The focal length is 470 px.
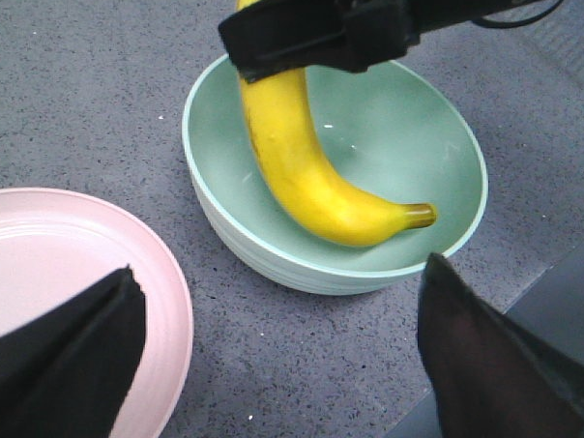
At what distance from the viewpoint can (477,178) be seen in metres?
0.305

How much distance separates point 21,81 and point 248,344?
0.940ft

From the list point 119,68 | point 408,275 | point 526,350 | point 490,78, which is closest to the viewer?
point 526,350

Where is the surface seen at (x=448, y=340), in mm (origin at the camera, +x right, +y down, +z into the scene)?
(33, 25, 100)

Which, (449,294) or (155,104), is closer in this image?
(449,294)

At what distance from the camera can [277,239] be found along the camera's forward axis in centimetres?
34.3

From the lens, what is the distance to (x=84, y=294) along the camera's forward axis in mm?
93

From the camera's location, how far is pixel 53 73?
1.323 ft

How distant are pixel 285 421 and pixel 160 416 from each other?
7.6cm

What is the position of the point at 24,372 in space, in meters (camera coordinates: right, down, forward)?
(-0.039, 0.022, 0.070)

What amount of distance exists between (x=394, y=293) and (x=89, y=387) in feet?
0.951

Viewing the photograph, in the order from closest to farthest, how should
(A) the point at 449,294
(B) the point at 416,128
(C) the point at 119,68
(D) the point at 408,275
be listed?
(A) the point at 449,294, (D) the point at 408,275, (B) the point at 416,128, (C) the point at 119,68

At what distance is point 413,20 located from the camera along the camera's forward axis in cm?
20.2

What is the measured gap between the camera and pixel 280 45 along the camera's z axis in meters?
0.222

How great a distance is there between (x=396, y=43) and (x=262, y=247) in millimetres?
114

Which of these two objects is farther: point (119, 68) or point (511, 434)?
point (119, 68)

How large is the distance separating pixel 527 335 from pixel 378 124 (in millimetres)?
309

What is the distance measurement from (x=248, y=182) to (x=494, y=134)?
27.4 cm

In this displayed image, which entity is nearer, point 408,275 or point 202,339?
point 408,275

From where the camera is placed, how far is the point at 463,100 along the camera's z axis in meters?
0.503

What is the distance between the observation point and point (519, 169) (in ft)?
1.509

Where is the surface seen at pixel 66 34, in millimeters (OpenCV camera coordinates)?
(-207, -169, 433)

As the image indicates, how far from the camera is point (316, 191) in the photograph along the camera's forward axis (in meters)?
0.289
